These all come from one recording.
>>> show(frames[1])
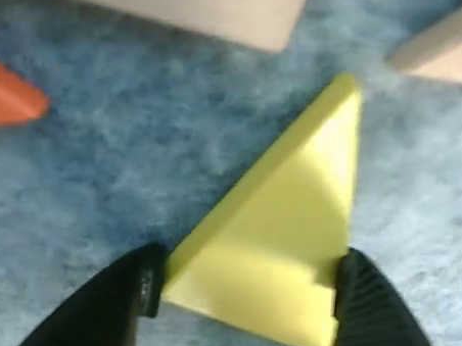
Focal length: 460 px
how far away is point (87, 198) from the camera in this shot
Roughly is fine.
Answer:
~104 mm
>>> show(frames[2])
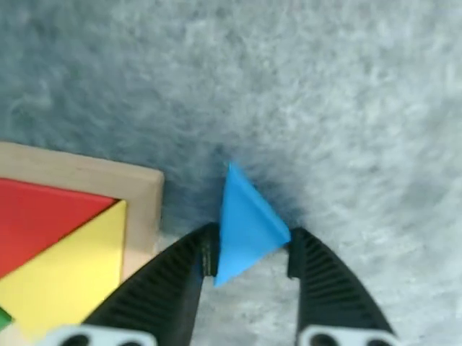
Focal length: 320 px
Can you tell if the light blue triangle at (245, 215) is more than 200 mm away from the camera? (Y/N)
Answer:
N
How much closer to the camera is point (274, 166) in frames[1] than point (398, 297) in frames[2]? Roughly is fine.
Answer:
32 mm
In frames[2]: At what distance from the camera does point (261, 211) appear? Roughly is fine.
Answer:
~109 mm
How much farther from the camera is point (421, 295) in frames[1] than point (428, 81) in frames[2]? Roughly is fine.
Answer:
44 mm
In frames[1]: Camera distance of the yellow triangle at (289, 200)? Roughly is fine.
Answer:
~101 mm
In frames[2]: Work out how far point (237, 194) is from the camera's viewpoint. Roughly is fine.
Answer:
~107 mm
